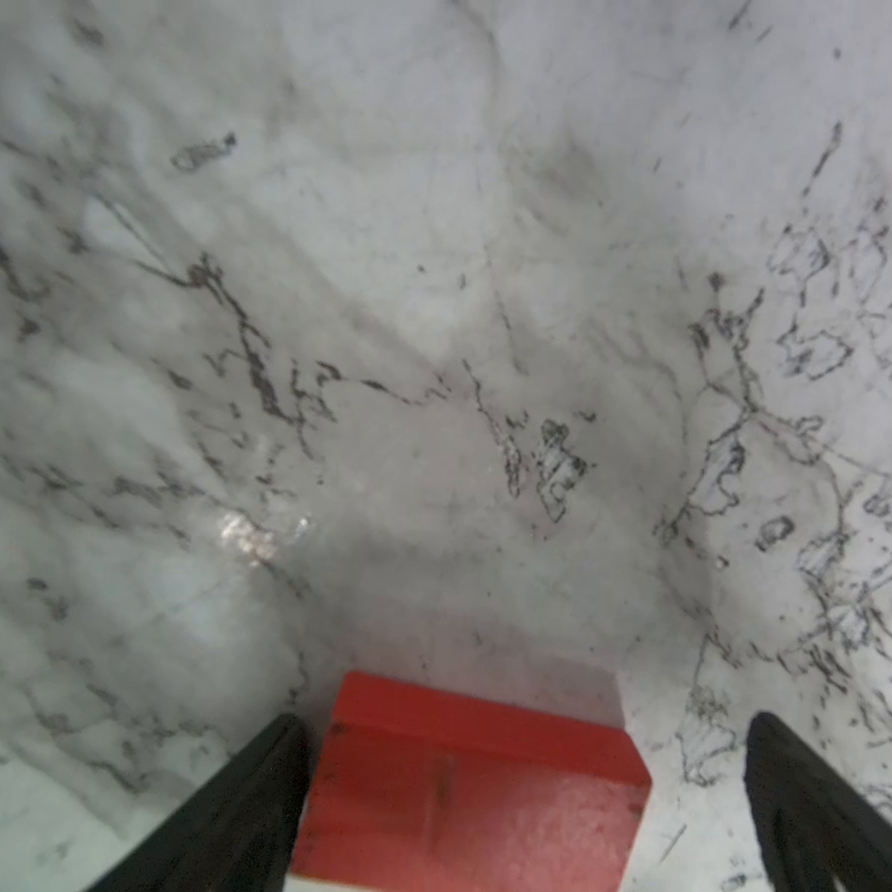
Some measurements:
**Question:** How far are the tips of the gripper jaws from the red block at pixel (464, 794), in inches? Tell me briefly.
**Answer:** Roughly 0.6 inches.

